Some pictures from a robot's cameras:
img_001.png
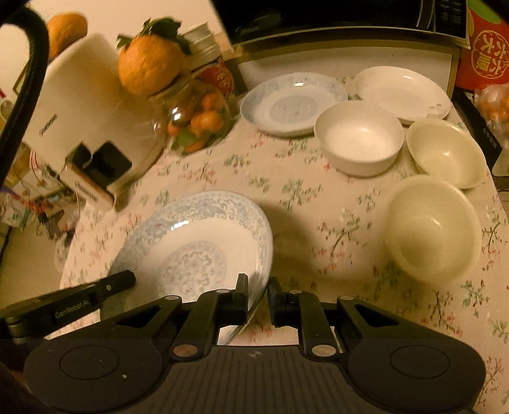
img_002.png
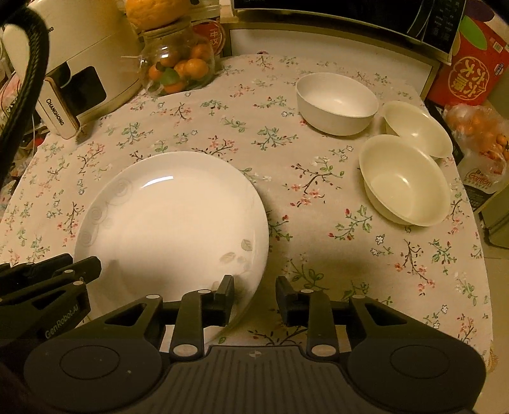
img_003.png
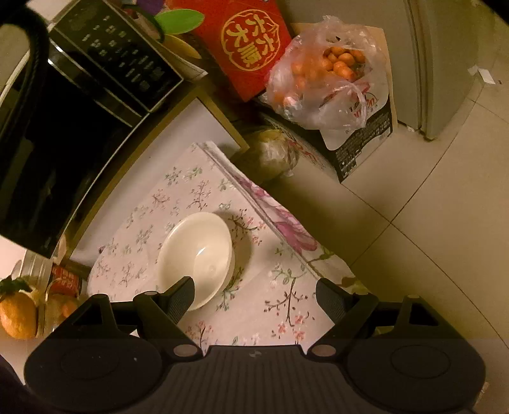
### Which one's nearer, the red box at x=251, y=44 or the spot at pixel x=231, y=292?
spot at pixel x=231, y=292

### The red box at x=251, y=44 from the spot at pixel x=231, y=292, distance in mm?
528

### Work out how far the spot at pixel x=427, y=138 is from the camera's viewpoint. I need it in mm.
502

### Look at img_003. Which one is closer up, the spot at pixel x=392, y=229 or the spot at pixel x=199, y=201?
spot at pixel x=199, y=201

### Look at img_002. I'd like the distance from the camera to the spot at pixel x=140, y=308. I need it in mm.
78

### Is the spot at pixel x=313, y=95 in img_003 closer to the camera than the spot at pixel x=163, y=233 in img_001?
No.

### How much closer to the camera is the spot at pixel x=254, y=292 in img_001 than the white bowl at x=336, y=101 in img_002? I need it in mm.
164

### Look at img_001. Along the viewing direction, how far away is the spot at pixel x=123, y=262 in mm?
192

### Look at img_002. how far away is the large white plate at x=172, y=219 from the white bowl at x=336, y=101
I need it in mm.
281

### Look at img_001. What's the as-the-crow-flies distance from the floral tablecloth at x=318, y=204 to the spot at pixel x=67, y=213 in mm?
1483

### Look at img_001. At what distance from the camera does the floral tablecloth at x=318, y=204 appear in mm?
266

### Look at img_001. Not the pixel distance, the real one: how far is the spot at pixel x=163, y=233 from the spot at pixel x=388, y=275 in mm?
220

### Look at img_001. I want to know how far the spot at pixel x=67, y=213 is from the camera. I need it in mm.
1097

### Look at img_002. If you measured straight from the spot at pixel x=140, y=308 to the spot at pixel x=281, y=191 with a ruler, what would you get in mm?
184

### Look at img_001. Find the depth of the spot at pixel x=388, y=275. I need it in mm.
204

